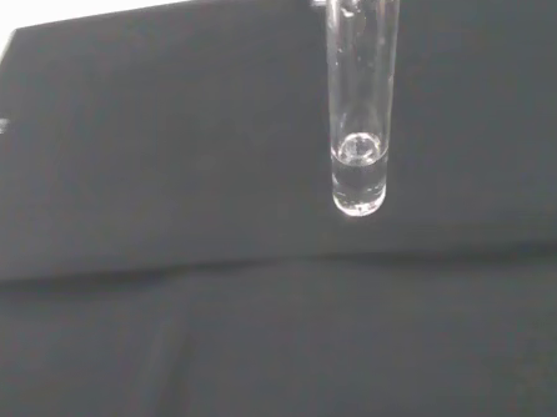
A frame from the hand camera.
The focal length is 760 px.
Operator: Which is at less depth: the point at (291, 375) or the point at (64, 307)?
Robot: point at (291, 375)
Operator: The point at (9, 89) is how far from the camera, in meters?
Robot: 0.754
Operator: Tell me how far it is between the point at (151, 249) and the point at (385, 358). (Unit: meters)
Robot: 0.201
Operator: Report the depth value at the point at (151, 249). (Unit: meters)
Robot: 0.566
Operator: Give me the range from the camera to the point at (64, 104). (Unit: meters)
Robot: 0.715
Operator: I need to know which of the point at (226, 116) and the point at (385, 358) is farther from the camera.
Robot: point at (226, 116)
